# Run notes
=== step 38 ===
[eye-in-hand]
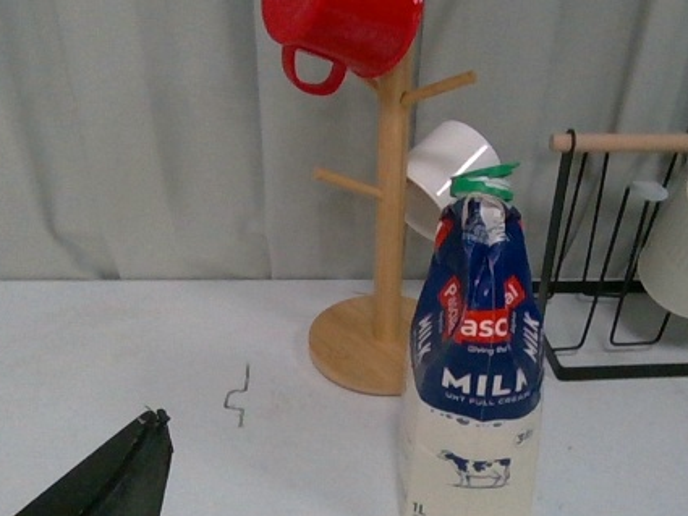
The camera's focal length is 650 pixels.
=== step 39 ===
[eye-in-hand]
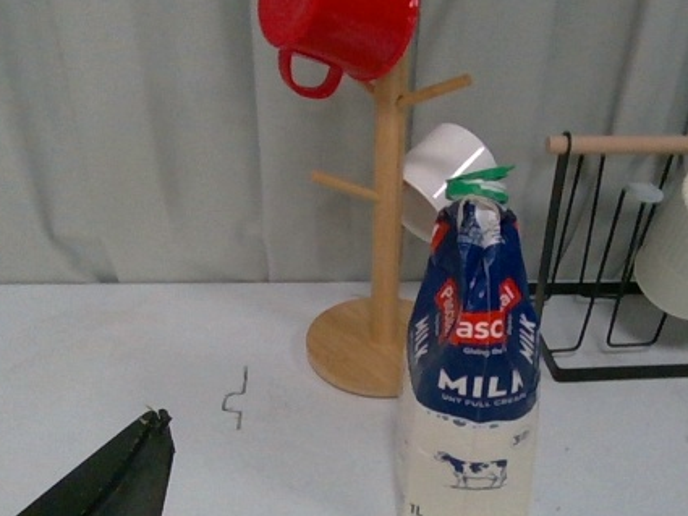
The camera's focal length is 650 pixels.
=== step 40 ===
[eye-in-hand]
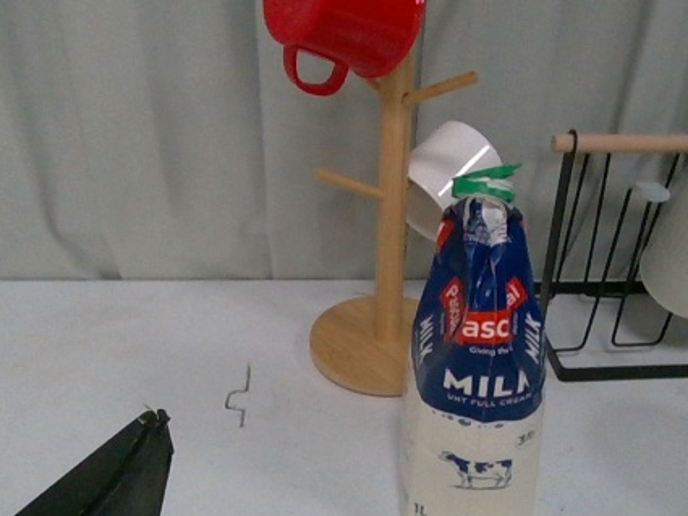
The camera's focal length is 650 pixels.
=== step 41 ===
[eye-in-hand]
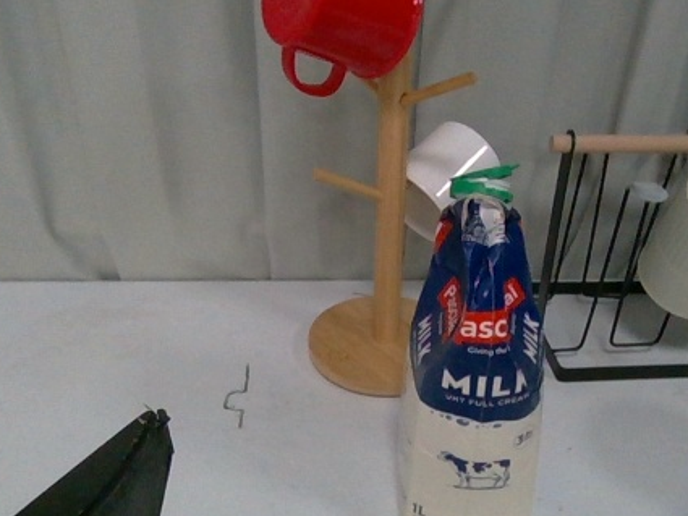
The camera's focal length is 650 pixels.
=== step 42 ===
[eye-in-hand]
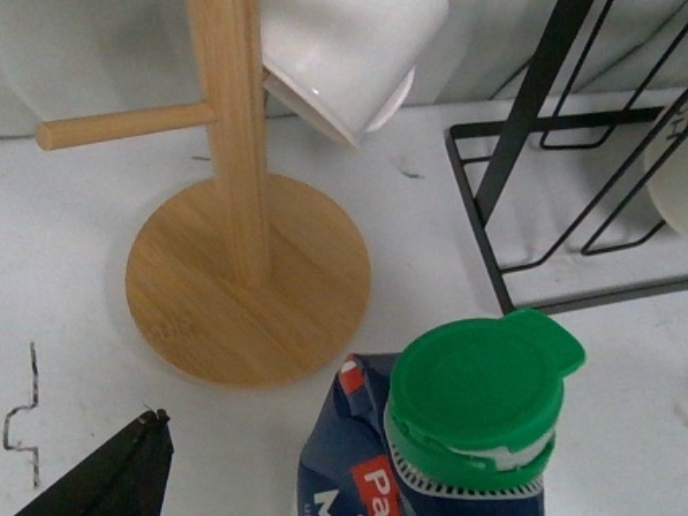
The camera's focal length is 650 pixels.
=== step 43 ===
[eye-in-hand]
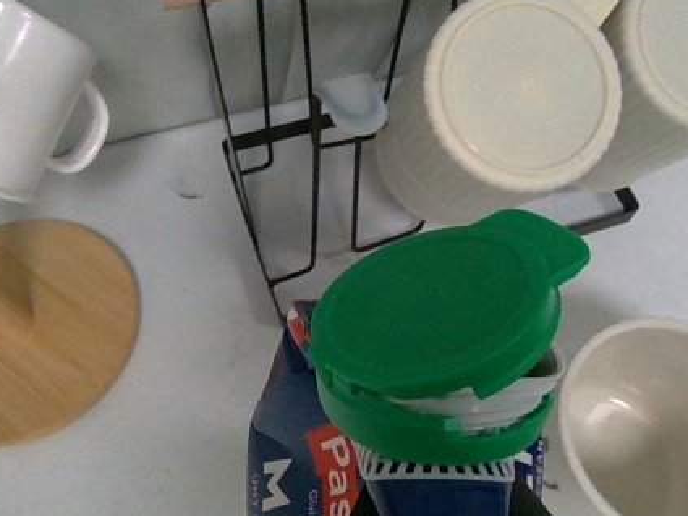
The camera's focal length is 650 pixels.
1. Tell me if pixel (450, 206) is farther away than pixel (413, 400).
yes
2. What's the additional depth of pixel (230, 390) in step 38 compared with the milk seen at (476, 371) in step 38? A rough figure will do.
That's about 191 millimetres.
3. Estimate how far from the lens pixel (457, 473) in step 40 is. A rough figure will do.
Somewhere near 331 millimetres.
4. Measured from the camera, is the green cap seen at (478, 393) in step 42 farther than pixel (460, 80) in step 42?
no
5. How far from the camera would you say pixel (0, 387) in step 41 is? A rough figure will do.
Maybe 492 millimetres.
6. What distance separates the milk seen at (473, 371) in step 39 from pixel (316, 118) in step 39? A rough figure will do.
About 281 millimetres apart.
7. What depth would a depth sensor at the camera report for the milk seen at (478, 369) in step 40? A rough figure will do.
The milk seen at (478, 369) in step 40 sits about 296 millimetres away.
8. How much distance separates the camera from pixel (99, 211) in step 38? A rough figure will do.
I'd estimate 569 millimetres.
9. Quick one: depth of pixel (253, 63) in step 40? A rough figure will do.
Maybe 500 millimetres.
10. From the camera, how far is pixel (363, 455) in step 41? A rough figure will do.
Roughly 433 millimetres.
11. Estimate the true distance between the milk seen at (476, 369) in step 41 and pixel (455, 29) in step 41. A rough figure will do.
It comes to 289 millimetres.
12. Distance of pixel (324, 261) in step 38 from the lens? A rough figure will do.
Somewhere near 609 millimetres.
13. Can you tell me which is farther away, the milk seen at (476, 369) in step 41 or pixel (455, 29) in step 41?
It would be pixel (455, 29) in step 41.
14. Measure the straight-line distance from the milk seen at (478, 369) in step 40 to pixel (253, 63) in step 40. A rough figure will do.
About 314 millimetres apart.
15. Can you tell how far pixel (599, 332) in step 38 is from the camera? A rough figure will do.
I'd estimate 545 millimetres.
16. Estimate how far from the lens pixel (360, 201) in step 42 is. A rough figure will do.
Roughly 380 millimetres from the viewpoint.
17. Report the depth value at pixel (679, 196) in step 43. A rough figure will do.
About 401 millimetres from the camera.
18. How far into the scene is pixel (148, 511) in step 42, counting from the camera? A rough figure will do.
That's 91 millimetres.
